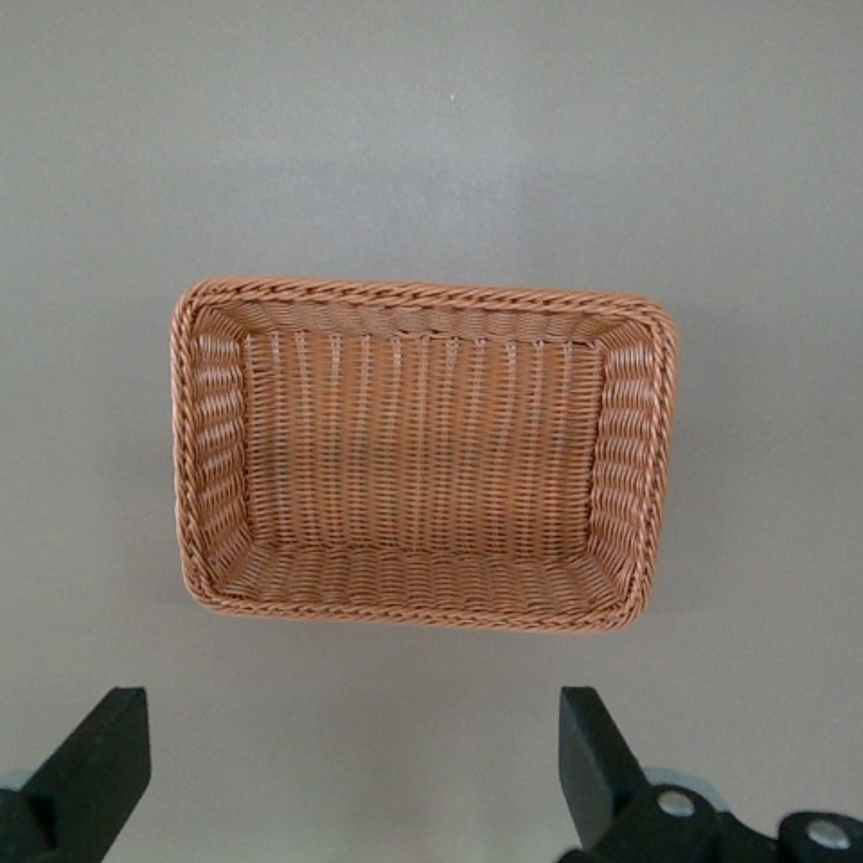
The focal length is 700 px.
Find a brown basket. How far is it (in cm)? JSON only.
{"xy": [423, 453], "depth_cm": 54.2}
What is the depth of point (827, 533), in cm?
55.3
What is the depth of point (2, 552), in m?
0.573
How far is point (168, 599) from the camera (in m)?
0.577
